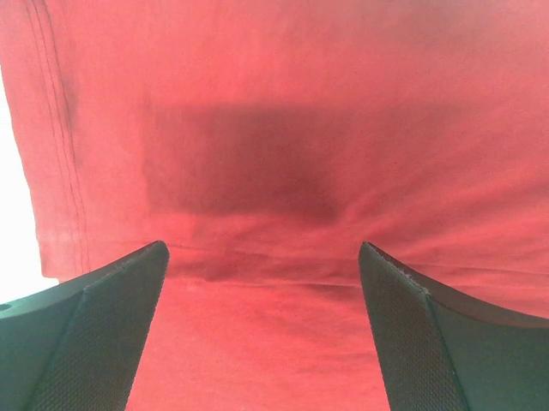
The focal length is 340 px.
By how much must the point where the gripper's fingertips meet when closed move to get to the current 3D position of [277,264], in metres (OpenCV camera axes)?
(0.008, 0.013, 0.031)

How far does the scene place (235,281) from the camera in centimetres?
18.6

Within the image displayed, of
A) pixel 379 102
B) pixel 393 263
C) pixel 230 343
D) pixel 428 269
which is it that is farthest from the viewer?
pixel 230 343

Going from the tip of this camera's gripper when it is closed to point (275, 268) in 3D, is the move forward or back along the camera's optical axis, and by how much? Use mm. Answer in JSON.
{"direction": "forward", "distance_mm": 32}

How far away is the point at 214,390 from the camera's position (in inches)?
8.82

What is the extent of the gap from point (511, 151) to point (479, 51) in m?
0.05

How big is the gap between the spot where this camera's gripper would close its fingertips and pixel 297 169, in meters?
0.04

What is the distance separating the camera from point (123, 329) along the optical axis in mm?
105

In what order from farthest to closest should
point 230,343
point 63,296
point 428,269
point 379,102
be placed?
point 230,343 → point 428,269 → point 379,102 → point 63,296

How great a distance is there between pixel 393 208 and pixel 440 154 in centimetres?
3.3

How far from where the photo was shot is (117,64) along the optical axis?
0.470 feet

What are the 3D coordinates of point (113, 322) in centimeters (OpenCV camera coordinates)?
(-4.8, 3.4, 9.9)

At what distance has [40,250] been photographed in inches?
7.22

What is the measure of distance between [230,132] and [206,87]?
22 millimetres

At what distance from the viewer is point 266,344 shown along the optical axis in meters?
0.20

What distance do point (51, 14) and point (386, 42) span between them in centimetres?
13.8

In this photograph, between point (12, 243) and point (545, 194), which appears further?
point (12, 243)

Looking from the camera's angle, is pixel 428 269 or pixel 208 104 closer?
pixel 208 104

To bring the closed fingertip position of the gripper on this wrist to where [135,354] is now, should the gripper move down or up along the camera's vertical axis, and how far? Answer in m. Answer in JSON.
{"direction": "down", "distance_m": 0.034}

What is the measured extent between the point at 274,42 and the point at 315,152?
5.0 cm

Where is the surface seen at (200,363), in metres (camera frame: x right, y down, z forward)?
(-0.047, 0.099, 0.214)

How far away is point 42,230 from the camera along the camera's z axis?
17.8cm

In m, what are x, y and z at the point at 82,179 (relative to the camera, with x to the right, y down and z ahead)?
(-0.095, -0.015, 0.166)

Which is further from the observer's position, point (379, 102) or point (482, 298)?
point (482, 298)

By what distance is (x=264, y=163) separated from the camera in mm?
159

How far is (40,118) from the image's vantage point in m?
0.15

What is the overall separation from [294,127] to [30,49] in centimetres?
11.8
